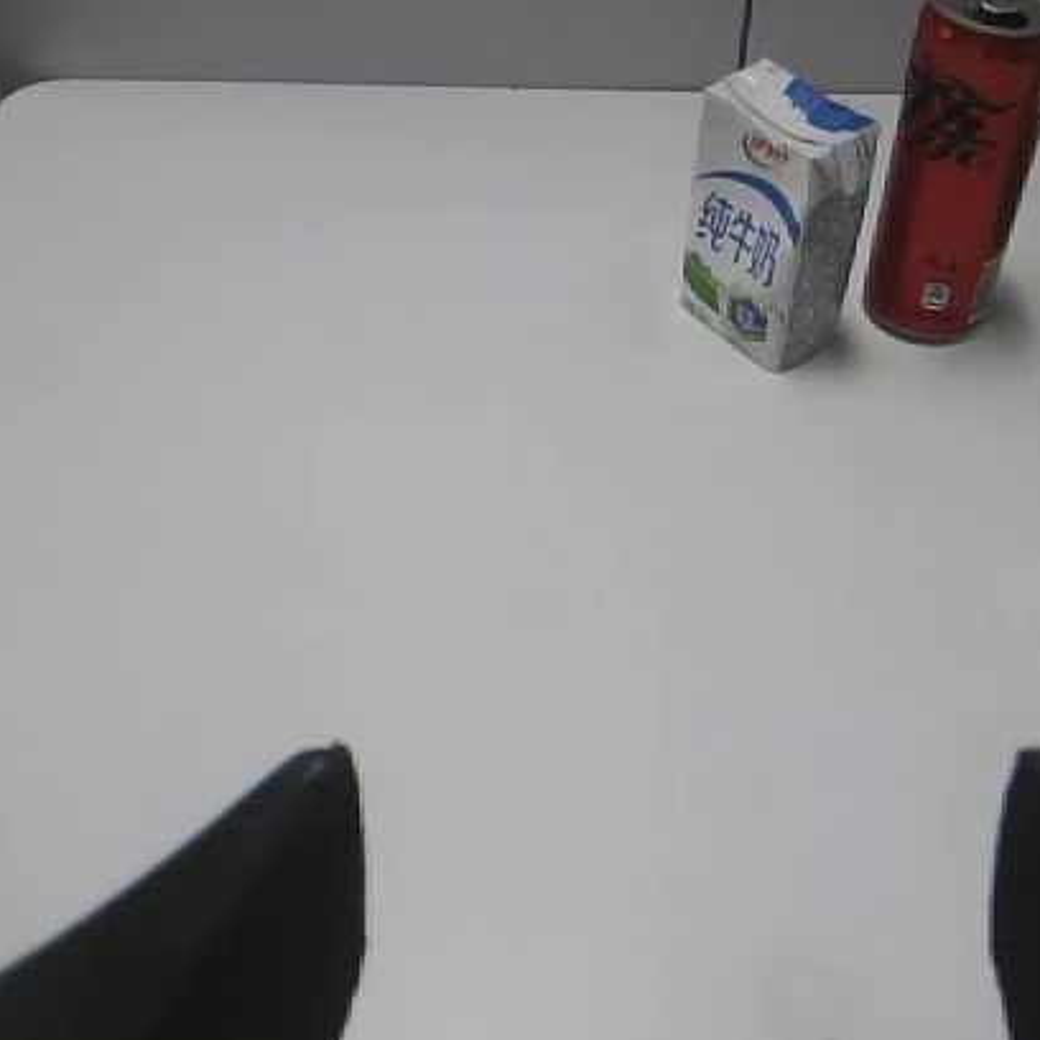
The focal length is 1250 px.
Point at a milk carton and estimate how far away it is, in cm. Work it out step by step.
Position in the image: (783, 154)
Edges: (749, 356), (797, 80)
Size in the image = sqrt((797 - 749)**2 + (356 - 80)**2) = 280 px
Actual size ~ 11.0 cm
Depth = focal length * actual size / size in the image = 1250 * 11.0 / 280 = 49.1 cm
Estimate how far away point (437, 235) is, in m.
0.575
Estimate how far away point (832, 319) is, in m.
0.521
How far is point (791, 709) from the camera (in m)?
0.400
